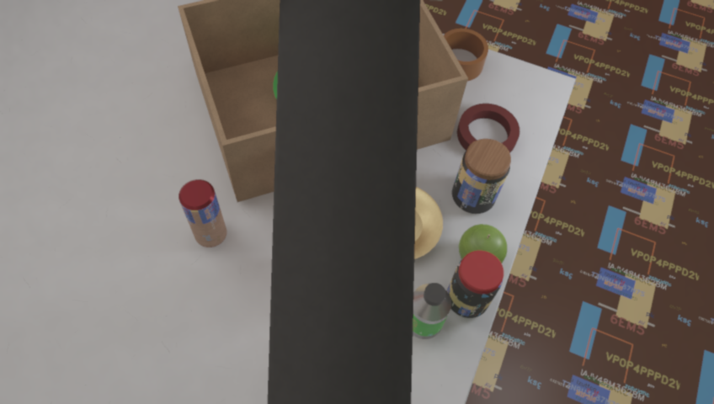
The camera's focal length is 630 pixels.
- What distance separates the bottle near (429,310) from the camera (m)? Round it. Tell me briefly.
- Somewhere near 0.89 m.
- is the jar near (481,176) further away than 1.7 m from cam
Yes or no?
- no
- Estimate depth: the surface at (141,148). (Unit: m) Round it. Tell me briefly.
- Around 1.12 m.
- I'd like to know the distance between the bottle near (429,310) and the jar near (481,176). (Unit: m) Round it. Answer in a sentence.
- They're about 0.23 m apart.
- How far back from the lens is the can near (203,212) (m)? Round it. Answer in a sentence.
- Its depth is about 0.93 m.
- Compute the depth of the surface at (285,86) in camera coordinates. (Unit: m) Round it. Answer in a sentence.
- The surface at (285,86) sits about 0.22 m away.
- How far away does the surface at (1,328) sit from the point where this was shot (m)? Round it. Answer in a sentence.
- I'd estimate 0.96 m.
